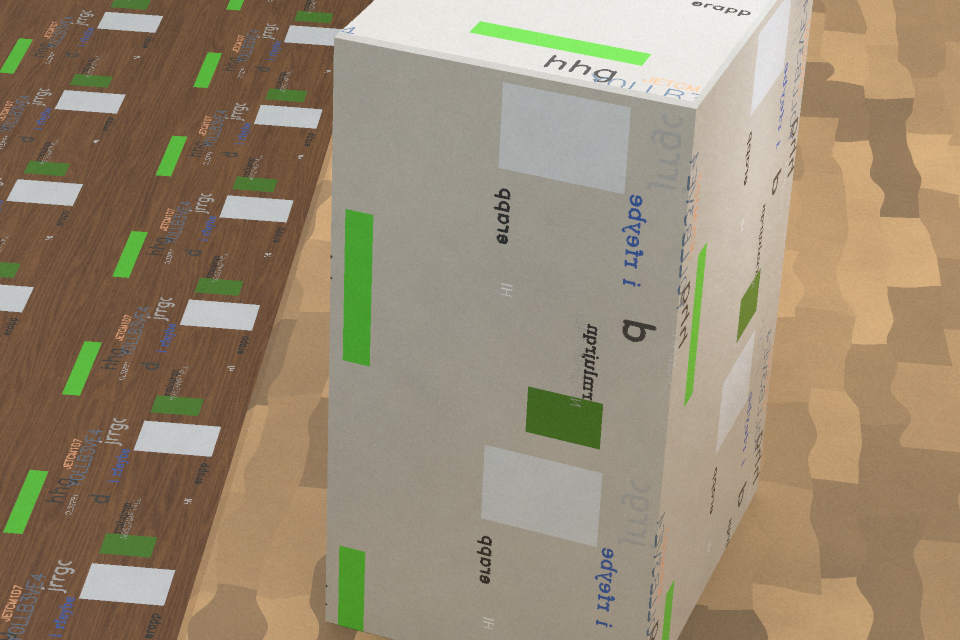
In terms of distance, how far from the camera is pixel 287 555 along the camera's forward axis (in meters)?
0.52

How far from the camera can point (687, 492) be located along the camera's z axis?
0.48 meters

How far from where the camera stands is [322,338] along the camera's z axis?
23.35 inches

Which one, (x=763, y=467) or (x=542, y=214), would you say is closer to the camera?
(x=542, y=214)

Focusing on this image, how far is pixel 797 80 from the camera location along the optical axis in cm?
49.4

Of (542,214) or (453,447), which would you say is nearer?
(542,214)

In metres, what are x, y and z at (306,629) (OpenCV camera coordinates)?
(-0.033, 0.059, 0.499)

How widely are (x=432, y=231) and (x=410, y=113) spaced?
0.072ft

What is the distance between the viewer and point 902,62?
738 millimetres

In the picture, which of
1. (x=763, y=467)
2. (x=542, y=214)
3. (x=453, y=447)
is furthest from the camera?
(x=763, y=467)

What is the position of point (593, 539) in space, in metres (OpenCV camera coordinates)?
(0.020, 0.039, 0.468)

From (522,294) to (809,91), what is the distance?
0.943 feet

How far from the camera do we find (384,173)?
448 mm

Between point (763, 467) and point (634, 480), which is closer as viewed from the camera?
point (634, 480)

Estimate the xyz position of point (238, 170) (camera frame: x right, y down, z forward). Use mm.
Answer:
(-253, -156, 2750)

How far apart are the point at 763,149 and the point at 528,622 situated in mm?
97

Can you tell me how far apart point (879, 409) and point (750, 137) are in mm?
130

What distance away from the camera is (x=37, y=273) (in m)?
2.54

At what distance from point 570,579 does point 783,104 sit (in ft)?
0.32

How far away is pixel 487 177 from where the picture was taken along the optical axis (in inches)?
17.38

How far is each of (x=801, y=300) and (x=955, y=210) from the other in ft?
0.22

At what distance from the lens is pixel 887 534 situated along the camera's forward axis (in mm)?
535

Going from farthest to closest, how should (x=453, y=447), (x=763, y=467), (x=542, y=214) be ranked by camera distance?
(x=763, y=467) > (x=453, y=447) > (x=542, y=214)
